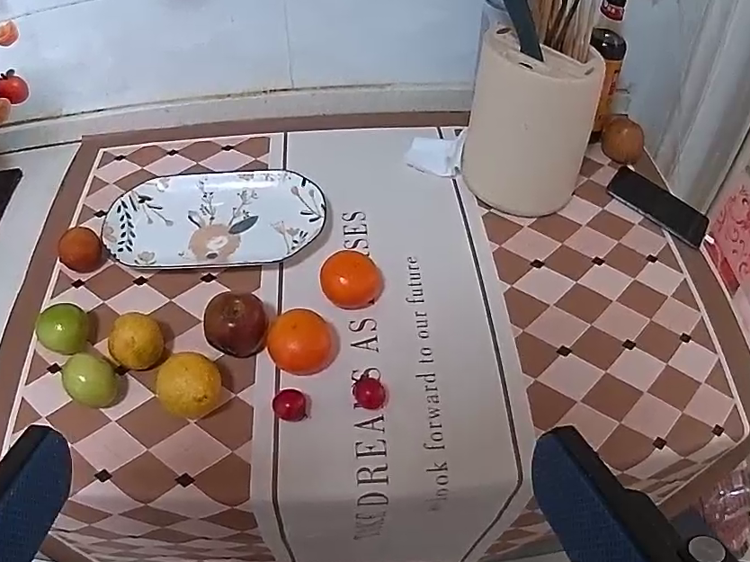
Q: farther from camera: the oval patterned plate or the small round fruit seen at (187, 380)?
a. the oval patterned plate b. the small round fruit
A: a
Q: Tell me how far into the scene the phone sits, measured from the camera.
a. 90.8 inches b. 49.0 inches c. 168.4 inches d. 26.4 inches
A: d
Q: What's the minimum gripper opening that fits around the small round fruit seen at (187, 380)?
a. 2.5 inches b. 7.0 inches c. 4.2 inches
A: a
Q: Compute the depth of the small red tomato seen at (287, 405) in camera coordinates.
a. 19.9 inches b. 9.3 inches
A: a
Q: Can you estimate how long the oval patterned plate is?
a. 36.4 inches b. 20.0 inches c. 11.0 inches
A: c
